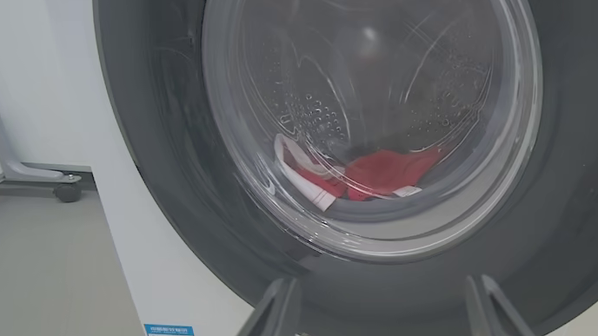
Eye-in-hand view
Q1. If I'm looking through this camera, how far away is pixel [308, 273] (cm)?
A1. Maybe 37 centimeters.

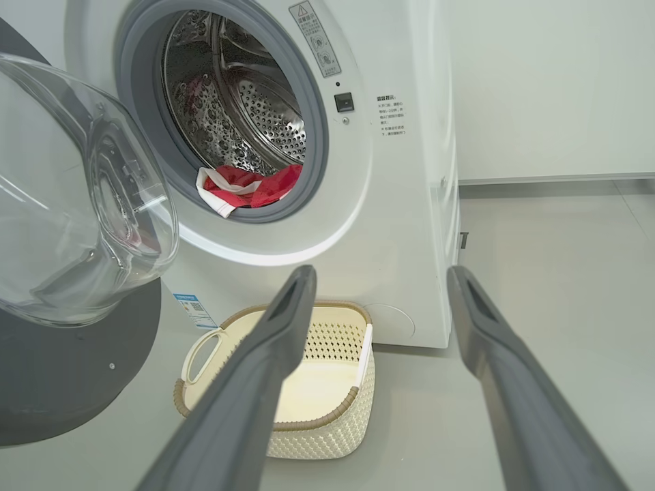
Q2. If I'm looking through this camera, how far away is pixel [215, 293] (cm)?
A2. Maybe 60 centimeters.

